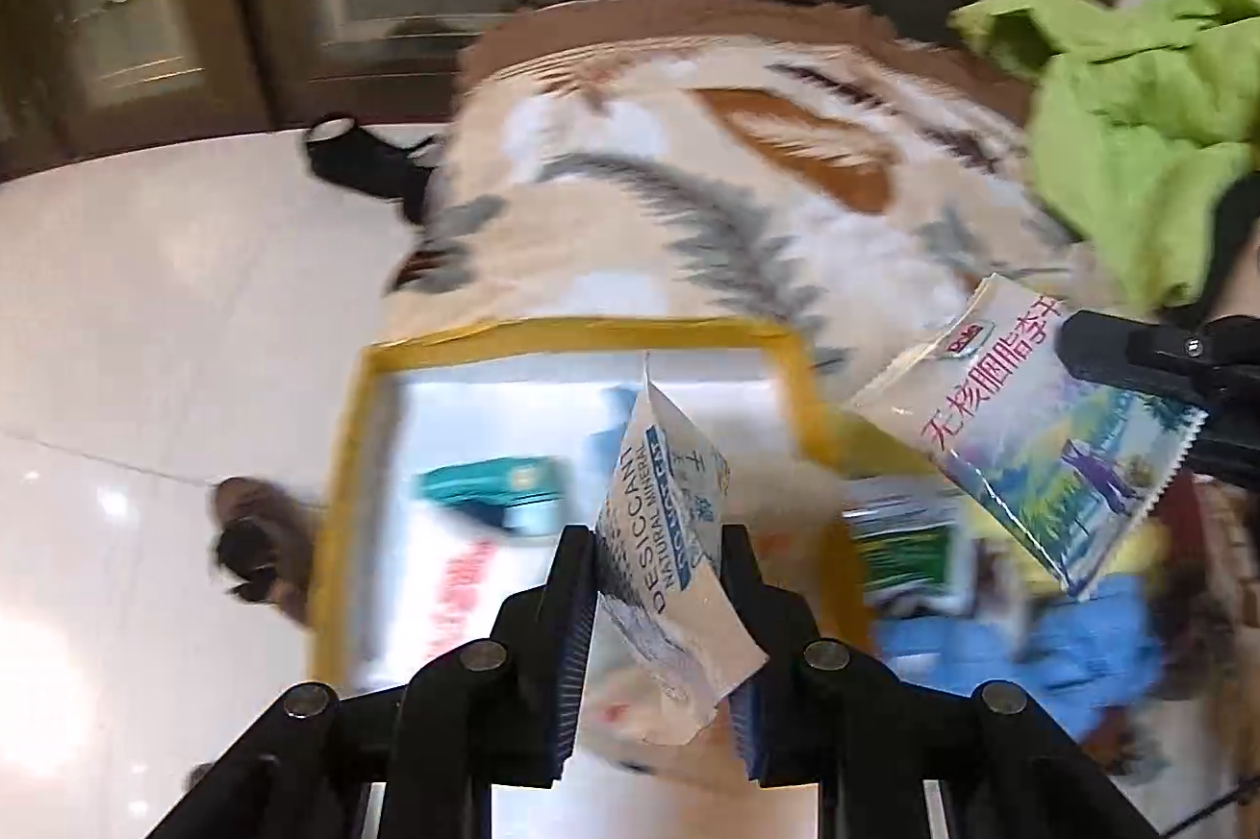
1. need width of the teal packet at column 490, row 484
Write numbers in words.
One inch
2. What's nearer the camera in this picture, the white desiccant sachet at column 667, row 530 or the yellow-rimmed box at column 576, row 338?
The white desiccant sachet
3. The teal packet at column 490, row 484 — depth? Write numbers in words.
Nine inches
